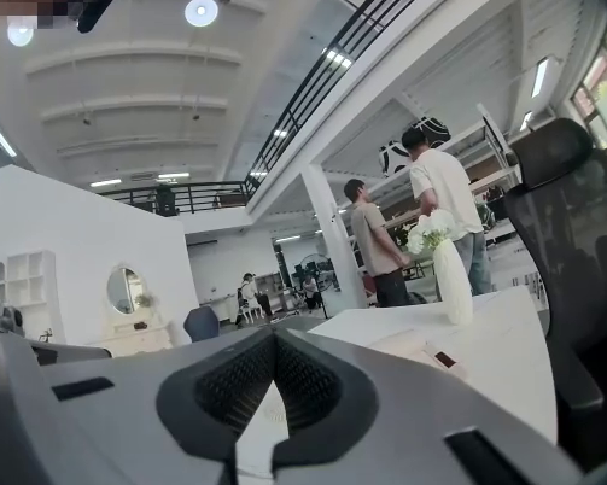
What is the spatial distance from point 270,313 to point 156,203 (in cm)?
404.3

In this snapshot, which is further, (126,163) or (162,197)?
(126,163)

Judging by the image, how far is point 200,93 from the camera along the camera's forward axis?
149.97 inches

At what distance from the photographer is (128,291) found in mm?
1565

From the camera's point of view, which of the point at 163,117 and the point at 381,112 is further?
the point at 163,117

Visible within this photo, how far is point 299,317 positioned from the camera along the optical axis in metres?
3.73

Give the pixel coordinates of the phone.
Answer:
(445, 360)

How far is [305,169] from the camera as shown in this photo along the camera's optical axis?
8.503ft

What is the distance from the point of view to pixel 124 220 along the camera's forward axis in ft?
5.76

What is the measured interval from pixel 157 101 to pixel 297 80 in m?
4.01

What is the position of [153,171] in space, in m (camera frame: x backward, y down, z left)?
(-5.313, -2.757, 5.658)

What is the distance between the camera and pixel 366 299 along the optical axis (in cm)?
233.9

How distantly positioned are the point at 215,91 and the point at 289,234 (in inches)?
198.07

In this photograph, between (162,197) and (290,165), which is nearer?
(290,165)

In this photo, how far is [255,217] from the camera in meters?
4.33

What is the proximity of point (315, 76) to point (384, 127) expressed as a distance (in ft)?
4.61

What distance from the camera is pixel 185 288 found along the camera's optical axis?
6.670 ft

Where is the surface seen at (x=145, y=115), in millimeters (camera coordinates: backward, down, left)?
(-3337, -3683, 4348)
